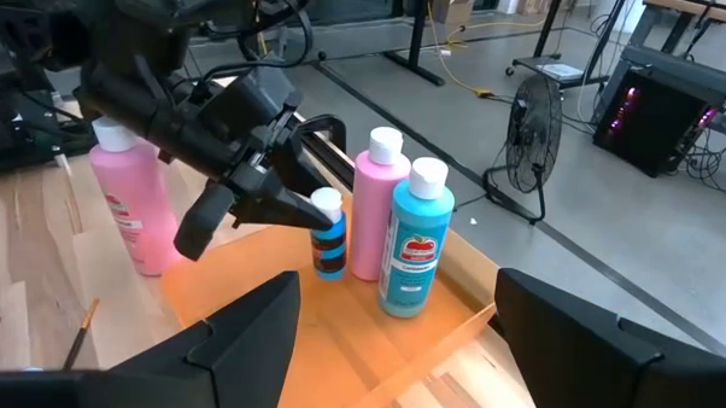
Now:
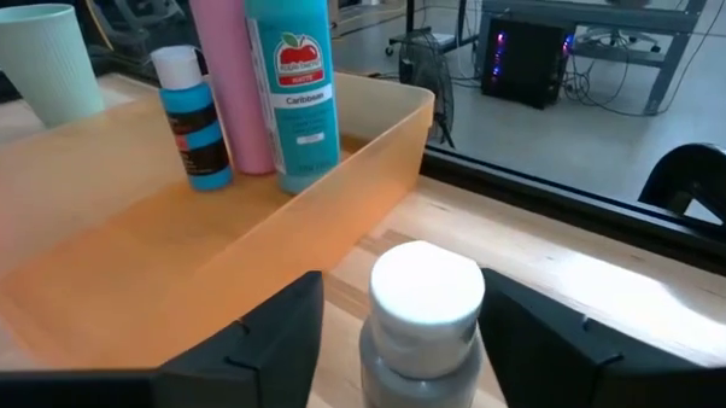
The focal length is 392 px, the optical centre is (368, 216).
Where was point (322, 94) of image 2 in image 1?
[428, 266]
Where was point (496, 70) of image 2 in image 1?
[615, 123]
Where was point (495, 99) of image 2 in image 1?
[605, 152]
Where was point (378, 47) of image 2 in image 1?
[499, 63]
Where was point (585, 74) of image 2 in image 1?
[717, 153]
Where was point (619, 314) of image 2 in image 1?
out of view
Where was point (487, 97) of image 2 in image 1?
[598, 148]
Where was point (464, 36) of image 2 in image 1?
[594, 75]
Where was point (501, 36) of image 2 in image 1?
[632, 90]
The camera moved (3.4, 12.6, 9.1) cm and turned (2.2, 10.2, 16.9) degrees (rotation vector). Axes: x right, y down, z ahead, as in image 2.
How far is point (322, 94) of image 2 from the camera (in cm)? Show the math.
Match in image 1: (428, 266)
Lens distortion: small
With the camera's turn undone = (428, 266) rotated by (-2.2, -10.2, -16.9) degrees = (373, 271)
Parallax in y = 271 - 94 = 177 px
Pixels from centre = 271 - 216 = 55 px
Depth = (focal length * move down - pixels from centre * move ahead) / parallax = (392 * 12.6 - 55 * 9.1) / 177 = (4939.2 - 500.5) / 177 = 4438.7 / 177 = 25.1 cm
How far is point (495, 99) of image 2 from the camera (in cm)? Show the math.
Match in image 1: (605, 152)
Lens distortion: small
With the camera's turn undone = (605, 152) rotated by (-2.2, -10.2, -16.9) degrees = (494, 121)
Parallax in y = 121 - 99 = 22 px
Pixels from centre = 121 - 216 = -95 px
Depth = (focal length * move down - pixels from centre * move ahead) / parallax = (392 * 12.6 - (-95) * 9.1) / 22 = (4939.2 - (-864.5)) / 22 = 5803.7 / 22 = 263.8 cm
